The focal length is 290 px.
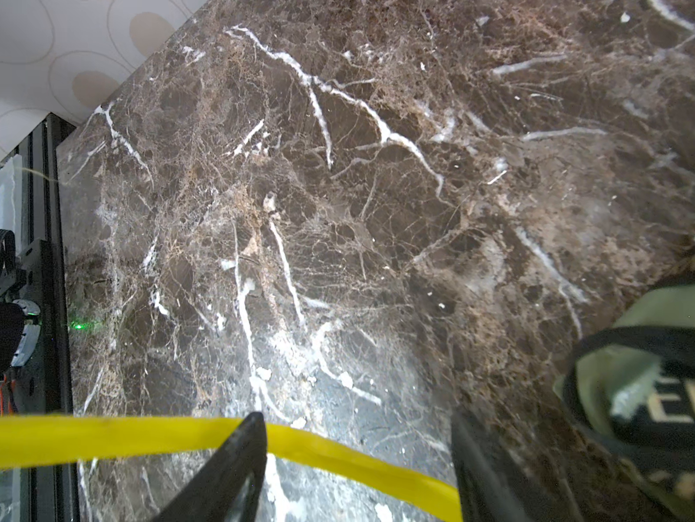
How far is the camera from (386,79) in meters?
0.22

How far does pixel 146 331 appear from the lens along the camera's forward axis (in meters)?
0.25

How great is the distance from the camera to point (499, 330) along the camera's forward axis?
0.501ft

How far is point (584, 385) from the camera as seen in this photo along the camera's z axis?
0.08 metres

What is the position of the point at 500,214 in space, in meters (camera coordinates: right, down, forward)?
(0.090, -0.026, 0.167)

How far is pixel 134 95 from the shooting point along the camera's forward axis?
35.9 centimetres

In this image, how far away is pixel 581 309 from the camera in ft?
0.46

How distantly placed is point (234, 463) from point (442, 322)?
0.12 metres

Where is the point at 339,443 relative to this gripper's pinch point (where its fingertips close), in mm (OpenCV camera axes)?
(-8, 46, 71)

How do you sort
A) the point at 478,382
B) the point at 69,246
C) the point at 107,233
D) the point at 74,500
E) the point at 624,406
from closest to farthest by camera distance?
the point at 624,406 < the point at 478,382 < the point at 74,500 < the point at 107,233 < the point at 69,246

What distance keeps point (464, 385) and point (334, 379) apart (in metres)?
0.07

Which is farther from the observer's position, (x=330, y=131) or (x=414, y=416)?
(x=330, y=131)

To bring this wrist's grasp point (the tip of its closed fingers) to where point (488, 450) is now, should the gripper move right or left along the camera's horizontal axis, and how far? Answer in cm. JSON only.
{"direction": "right", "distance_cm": 3.2}

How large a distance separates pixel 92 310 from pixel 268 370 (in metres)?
0.21

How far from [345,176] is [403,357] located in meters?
0.12

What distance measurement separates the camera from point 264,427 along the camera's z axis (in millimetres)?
96

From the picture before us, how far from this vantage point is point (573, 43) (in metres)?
0.18

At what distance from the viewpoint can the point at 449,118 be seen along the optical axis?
0.20 m

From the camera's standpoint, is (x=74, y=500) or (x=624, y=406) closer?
(x=624, y=406)

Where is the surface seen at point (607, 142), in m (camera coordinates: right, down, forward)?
(0.144, -0.061, 0.156)

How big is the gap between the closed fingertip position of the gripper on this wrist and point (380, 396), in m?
0.08

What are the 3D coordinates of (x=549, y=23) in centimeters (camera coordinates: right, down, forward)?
(13.4, -14.7, 18.7)

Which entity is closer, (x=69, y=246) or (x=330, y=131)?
(x=330, y=131)

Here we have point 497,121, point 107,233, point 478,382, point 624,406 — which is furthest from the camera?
point 107,233

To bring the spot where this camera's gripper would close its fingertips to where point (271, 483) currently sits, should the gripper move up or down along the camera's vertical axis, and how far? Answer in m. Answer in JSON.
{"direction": "down", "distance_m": 0.073}

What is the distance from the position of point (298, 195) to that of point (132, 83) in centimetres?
31.2

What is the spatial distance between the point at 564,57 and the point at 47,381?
18.08 inches
